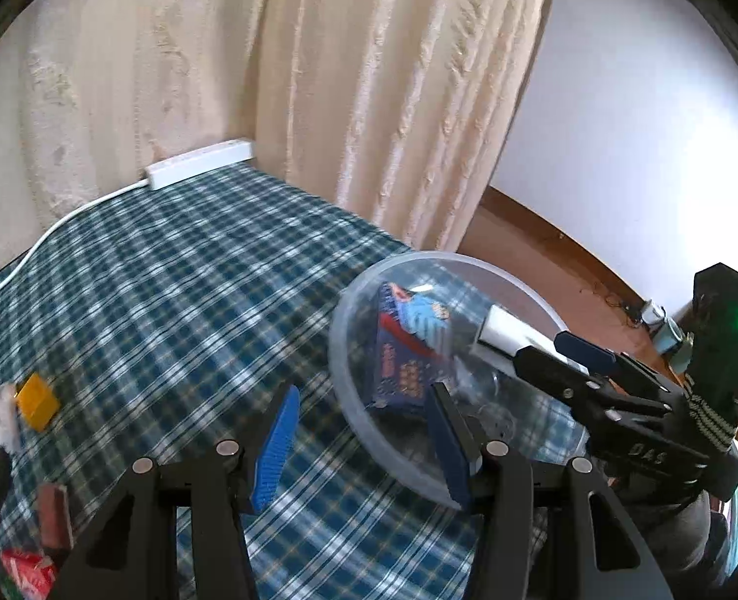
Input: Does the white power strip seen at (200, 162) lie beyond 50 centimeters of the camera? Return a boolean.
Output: False
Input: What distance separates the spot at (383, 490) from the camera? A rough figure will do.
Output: 16 centimeters
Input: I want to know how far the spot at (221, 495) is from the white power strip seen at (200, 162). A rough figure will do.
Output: 46 centimeters
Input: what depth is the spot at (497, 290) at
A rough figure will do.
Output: 29 centimeters
